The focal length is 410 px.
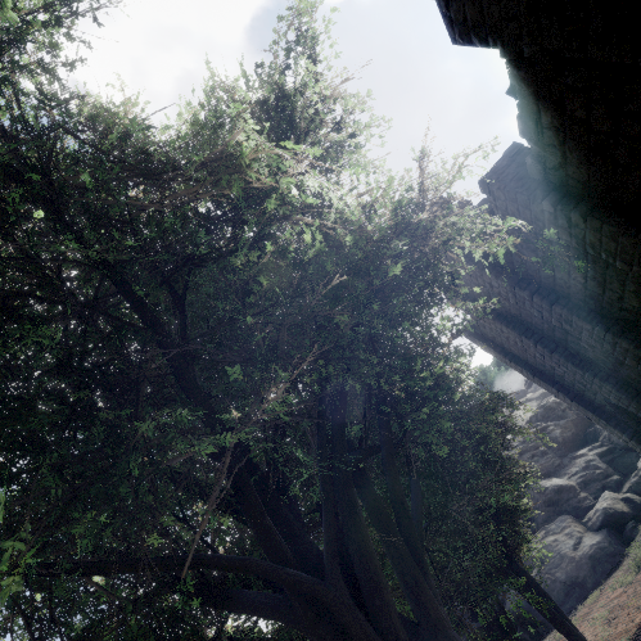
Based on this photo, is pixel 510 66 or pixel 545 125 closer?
pixel 510 66

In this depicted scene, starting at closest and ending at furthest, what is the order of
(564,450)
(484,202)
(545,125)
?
(545,125) → (484,202) → (564,450)

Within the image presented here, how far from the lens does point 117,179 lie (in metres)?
3.04

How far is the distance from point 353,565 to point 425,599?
131 cm

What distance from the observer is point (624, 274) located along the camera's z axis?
1028 cm

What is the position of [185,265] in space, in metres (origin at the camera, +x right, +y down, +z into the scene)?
(-1.03, -0.41, 3.09)

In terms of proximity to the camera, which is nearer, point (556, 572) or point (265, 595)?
point (265, 595)

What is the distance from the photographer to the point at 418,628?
186 inches

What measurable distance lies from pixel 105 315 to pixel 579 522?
1232 inches

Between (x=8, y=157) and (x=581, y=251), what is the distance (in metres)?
12.0

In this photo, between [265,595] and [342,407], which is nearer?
[265,595]

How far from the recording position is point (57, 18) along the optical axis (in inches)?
94.7

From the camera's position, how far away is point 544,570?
958 inches

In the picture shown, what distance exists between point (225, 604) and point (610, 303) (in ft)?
40.3

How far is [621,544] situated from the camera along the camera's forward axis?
22.8 metres

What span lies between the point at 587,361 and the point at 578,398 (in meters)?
5.06

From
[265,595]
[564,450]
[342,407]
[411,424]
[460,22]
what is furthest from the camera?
[564,450]

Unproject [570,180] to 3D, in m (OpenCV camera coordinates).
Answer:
(5.29, -2.95, 9.00)

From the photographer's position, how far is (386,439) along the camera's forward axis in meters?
5.87

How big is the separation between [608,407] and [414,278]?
17158 mm

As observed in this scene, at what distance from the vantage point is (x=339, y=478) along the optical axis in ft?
15.2

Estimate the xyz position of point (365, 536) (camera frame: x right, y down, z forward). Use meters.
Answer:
(0.46, 2.26, 4.27)

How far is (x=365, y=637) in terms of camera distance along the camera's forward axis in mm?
3505
